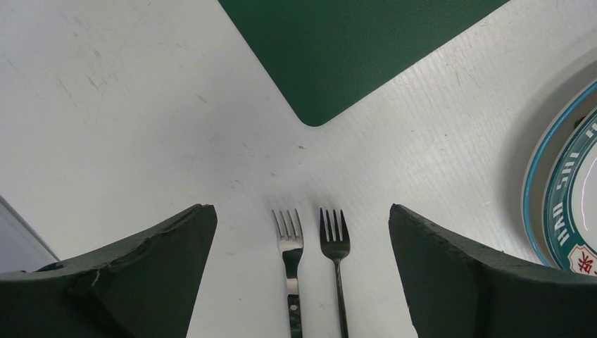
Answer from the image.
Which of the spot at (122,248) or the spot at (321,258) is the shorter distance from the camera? spot at (122,248)
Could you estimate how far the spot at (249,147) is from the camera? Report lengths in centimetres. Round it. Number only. 26
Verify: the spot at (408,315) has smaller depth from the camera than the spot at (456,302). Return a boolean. false
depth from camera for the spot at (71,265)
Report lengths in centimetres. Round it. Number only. 8
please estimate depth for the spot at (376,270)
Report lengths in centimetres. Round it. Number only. 29
